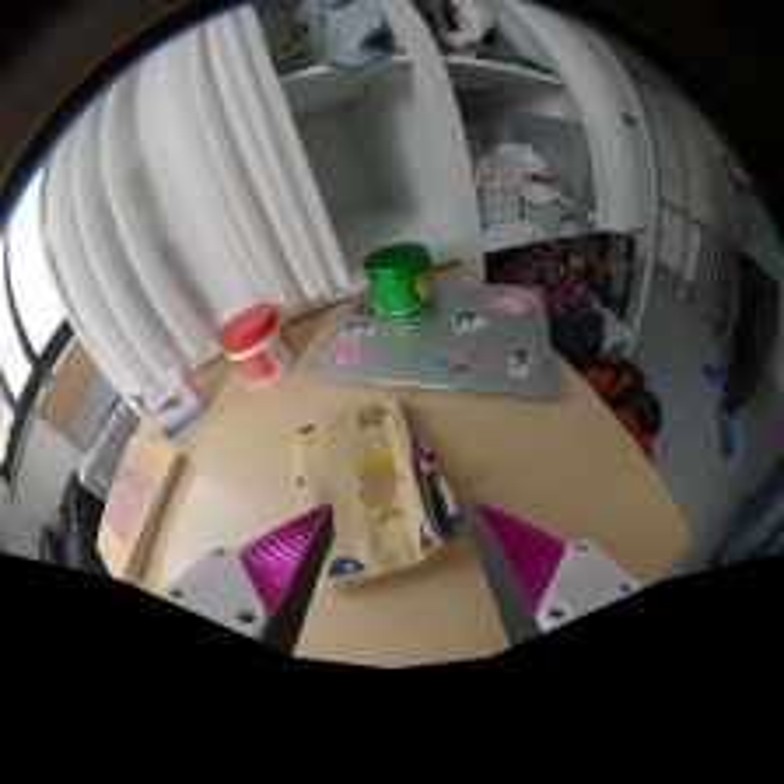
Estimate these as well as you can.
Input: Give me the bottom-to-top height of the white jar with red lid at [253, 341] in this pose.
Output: 87 millimeters
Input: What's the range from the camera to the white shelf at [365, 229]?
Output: 675 millimeters
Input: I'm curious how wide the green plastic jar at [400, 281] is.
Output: 88 millimeters
